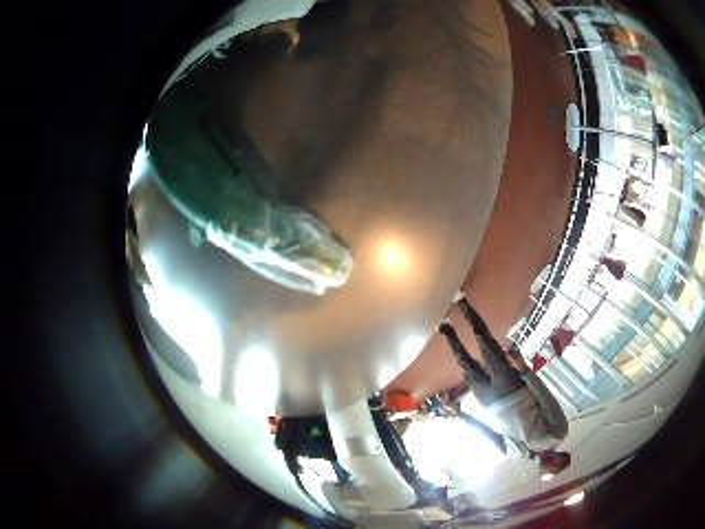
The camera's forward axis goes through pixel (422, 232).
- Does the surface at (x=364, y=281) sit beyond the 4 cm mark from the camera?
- Yes.
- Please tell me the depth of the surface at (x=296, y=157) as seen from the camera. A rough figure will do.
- 4 cm.
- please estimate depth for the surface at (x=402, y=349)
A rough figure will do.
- 11 cm.
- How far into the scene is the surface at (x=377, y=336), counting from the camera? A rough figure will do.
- 9 cm.
